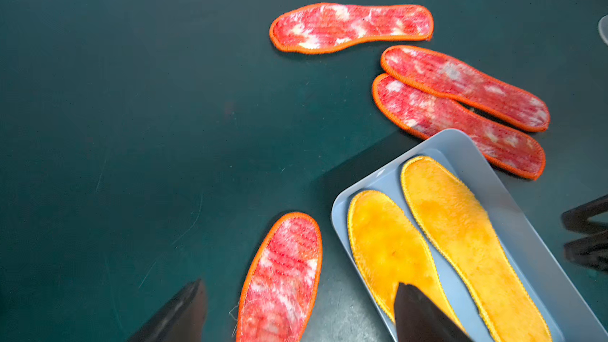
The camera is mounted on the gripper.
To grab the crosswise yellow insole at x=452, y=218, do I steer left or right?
With respect to the fingers, the crosswise yellow insole at x=452, y=218 is located on the right.
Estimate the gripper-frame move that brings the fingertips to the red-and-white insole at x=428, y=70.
Measured from the fingertips in the gripper's frame, the red-and-white insole at x=428, y=70 lies 17.4 centimetres right, 4.3 centimetres up and 28.5 centimetres forward.
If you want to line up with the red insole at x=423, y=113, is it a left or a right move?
To bring the tool in line with the red insole at x=423, y=113, nudge it right.
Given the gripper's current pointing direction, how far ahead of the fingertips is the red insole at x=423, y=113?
Ignoring sideways offset, the red insole at x=423, y=113 is ahead of the fingertips along the approach axis by 24.5 centimetres.
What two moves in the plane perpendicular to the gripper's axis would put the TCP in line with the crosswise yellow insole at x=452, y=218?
To center the crosswise yellow insole at x=452, y=218 on the tool axis, the gripper moves 17.2 centimetres right and 9.0 centimetres down.
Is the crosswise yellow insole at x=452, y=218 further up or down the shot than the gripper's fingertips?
In the shot, the crosswise yellow insole at x=452, y=218 appears further up.
